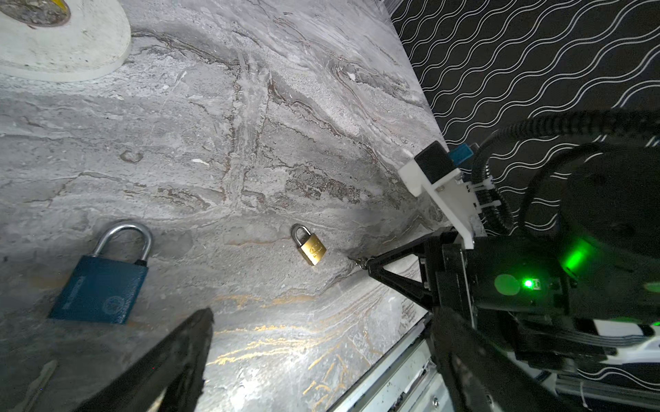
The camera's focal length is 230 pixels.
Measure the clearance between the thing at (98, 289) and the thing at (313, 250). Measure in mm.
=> 123mm.
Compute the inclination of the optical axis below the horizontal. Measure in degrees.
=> 48 deg.
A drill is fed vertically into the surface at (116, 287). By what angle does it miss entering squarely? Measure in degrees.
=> 1 deg.
